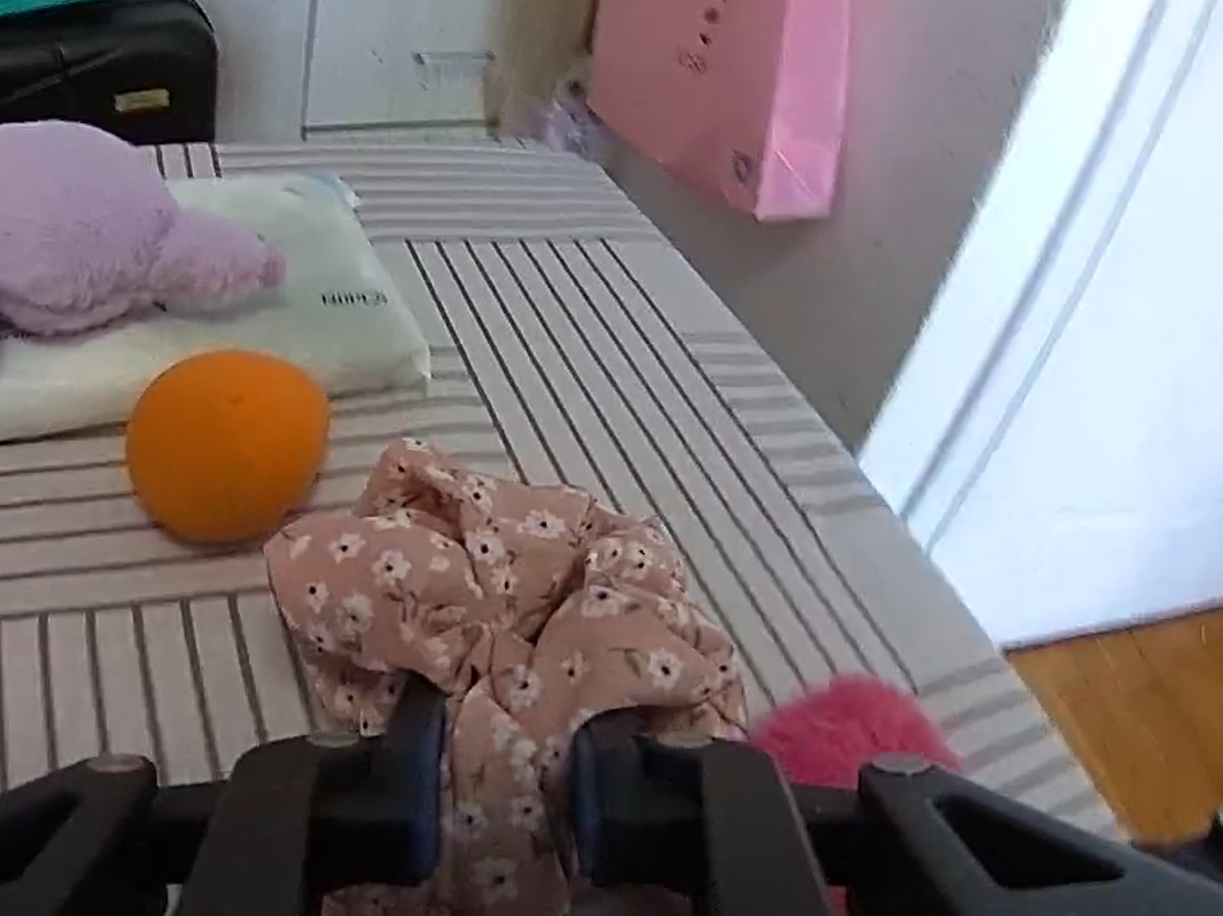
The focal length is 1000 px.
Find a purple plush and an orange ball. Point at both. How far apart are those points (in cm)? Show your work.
Purple plush: pixel (26, 241), depth ~ 20.3 cm
Orange ball: pixel (229, 449), depth ~ 19.2 cm
Gap across the image ~ 7.1 cm
Depth gap = 20.3 - 19.2 = 1.1 cm
Distance = sqrt(gap across the image**2 + depth gap**2) = sqrt(7.1**2 + 1.1**2) = 7.2 cm
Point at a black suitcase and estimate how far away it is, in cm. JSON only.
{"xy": [26, 74], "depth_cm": 70.9}
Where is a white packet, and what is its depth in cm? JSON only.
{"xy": [253, 322], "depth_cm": 24.1}
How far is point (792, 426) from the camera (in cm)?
28.5
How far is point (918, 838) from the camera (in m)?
0.08
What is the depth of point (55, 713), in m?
0.17
